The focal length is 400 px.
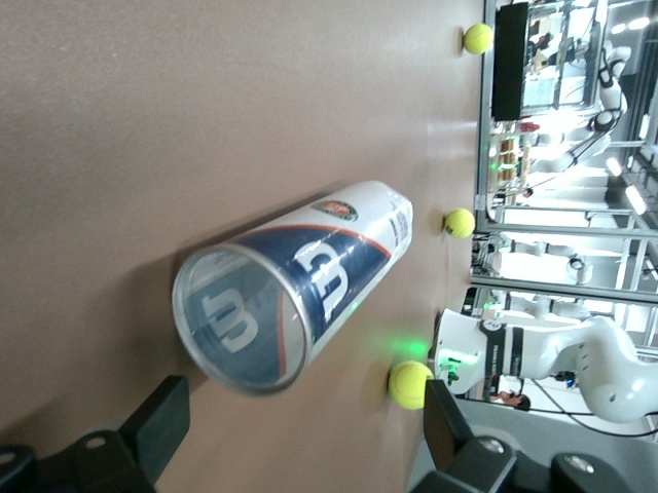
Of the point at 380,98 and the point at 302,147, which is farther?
the point at 380,98

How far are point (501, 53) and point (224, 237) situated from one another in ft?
5.62

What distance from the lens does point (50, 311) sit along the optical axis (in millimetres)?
143

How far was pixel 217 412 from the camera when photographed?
23.2cm

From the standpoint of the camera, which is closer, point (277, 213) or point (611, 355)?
point (277, 213)

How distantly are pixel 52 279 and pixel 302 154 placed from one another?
0.640 ft

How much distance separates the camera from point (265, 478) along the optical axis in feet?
0.94

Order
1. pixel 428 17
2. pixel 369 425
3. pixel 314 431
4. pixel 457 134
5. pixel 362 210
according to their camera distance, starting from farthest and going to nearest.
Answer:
pixel 457 134 → pixel 428 17 → pixel 369 425 → pixel 314 431 → pixel 362 210

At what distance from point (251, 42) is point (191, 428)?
0.729ft

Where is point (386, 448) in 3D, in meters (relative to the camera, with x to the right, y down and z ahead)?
(0.081, 0.296, 0.593)

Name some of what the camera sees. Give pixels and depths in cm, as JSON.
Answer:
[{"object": "can", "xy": [298, 292], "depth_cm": 17.2}]

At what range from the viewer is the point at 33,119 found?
0.13m

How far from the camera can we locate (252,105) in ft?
0.79

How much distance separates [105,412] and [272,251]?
0.10m

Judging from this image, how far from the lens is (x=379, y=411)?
0.55 metres

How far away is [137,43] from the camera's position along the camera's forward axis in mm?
166

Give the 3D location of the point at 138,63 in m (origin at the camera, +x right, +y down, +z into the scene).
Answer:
(-0.082, -0.080, 0.168)

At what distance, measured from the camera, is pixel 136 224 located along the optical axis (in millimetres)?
173
